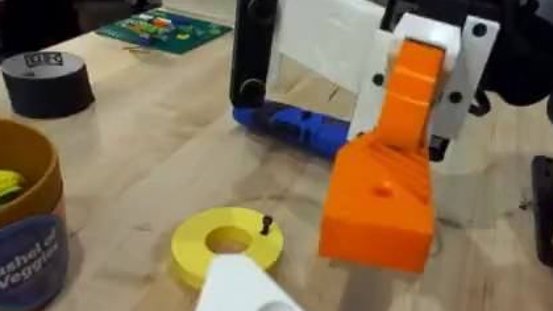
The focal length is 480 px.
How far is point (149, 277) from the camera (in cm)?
36.8
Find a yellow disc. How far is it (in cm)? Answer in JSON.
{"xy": [221, 231], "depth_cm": 40.2}
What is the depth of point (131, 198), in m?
0.44
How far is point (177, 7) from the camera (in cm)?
93.2
